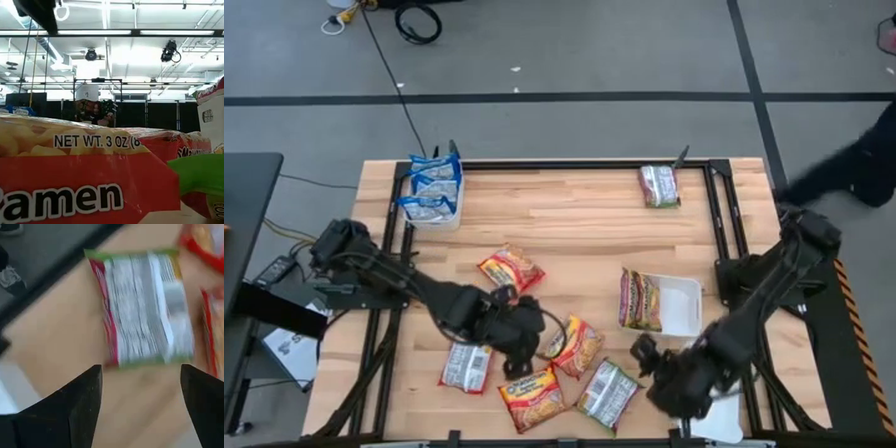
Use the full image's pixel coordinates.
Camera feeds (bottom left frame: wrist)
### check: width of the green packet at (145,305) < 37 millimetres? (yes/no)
no

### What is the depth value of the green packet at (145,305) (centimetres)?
21 centimetres

